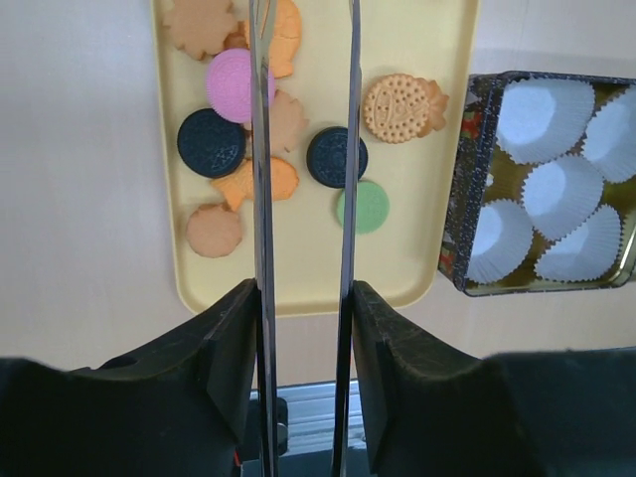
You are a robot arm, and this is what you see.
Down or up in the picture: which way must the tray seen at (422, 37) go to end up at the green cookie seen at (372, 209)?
down

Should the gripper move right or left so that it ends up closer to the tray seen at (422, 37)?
right

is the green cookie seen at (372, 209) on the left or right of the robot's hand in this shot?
right

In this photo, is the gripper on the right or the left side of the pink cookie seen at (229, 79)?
right

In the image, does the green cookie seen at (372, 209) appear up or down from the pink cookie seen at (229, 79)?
down

